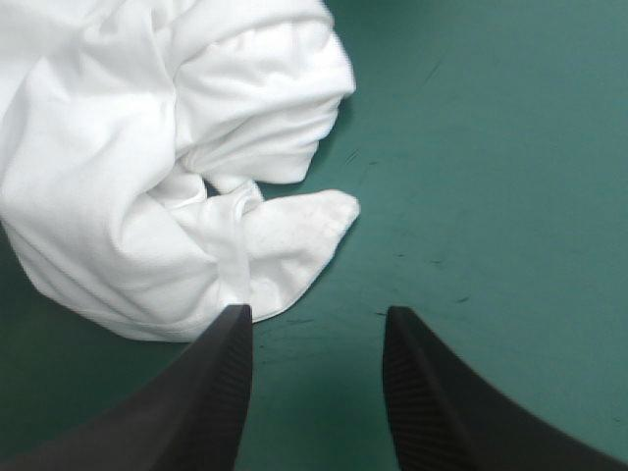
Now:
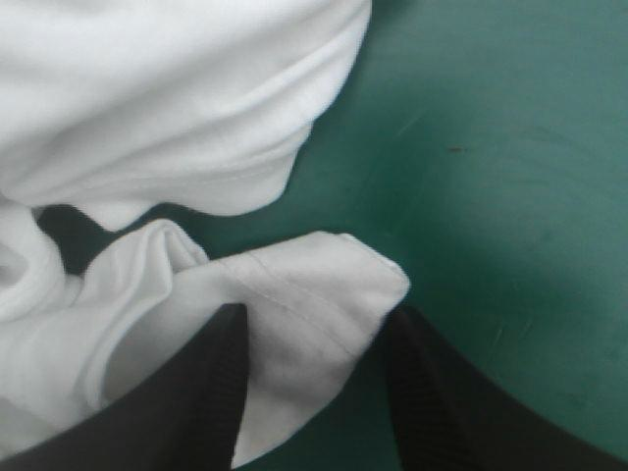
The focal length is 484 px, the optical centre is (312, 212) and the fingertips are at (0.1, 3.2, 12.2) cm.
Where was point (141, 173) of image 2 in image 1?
[254, 152]
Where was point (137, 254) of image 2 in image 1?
[243, 193]
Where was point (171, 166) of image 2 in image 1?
[267, 148]
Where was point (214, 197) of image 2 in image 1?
[279, 168]
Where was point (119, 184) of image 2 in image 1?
[242, 160]
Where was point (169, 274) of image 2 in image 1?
[256, 202]
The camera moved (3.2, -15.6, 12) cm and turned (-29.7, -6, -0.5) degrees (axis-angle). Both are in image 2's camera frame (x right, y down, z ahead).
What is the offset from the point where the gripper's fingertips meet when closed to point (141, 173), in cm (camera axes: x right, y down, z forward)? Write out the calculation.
In image 1: (254, 152)
Lens distortion: small
Corrected for the turn = (254, 152) rotated by (29.7, 6, 0.5) degrees = (301, -148)
Shift in y = -148 − 173 = -321 px
Pixels from centre = -148 − 212 = -360 px
Depth = (focal length × move down − pixels from centre × move ahead) / shift = (484 × (-15.6) − (-360) × 12) / (-321) = (-7550.4 − (-4320)) / (-321) = -3230.4 / (-321) = 10.1 cm
Right of the camera = (x − centre x) × depth / focal length = (141 − 312) × 10.1 / 484 = -3.6 cm
Down from the camera = (y − centre y) × depth / focal length = (173 − 212) × 10.1 / 484 = -0.8 cm
From the fingertips = (right, down, depth) − fingertips = (-3.6, -0.8, 10.1) − (0.1, 3.2, 12.2) = (-3.7, -4.0, -2.1) cm
Would the fingertips close on that exact spot? no
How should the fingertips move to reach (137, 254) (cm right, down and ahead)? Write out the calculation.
In image 1: (243, 193)
Lens distortion: small
Corrected for the turn = (243, 193) rotated by (29.7, 6, 0.5) degrees = (289, -89)
Shift in y = -89 − 254 = -343 px
Pixels from centre = -89 − 212 = -301 px
Depth = (focal length × move down − pixels from centre × move ahead) / shift = (484 × (-15.6) − (-301) × 12) / (-343) = (-7550.4 − (-3612)) / (-343) = -3938.4 / (-343) = 11.5 cm
Right of the camera = (x − centre x) × depth / focal length = (137 − 312) × 11.5 / 484 = -4.2 cm
Down from the camera = (y − centre y) × depth / focal length = (254 − 212) × 11.5 / 484 = 1.0 cm
From the fingertips = (right, down, depth) − fingertips = (-4.2, 1.0, 11.5) − (0.1, 3.2, 12.2) = (-4.3, -2.2, -0.7) cm
Would the fingertips close on that exact spot? no
